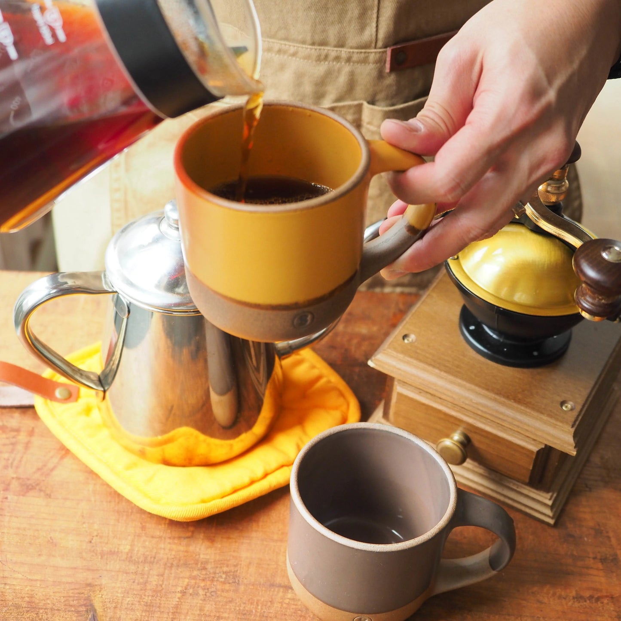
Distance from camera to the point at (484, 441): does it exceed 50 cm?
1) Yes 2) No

1

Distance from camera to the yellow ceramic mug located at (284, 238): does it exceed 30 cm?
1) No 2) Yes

2

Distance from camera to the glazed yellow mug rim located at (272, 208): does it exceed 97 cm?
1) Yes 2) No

2

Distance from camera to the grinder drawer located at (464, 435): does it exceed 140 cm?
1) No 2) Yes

1

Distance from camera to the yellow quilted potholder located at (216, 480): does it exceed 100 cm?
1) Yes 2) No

2

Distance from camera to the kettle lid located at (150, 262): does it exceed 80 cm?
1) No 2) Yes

1

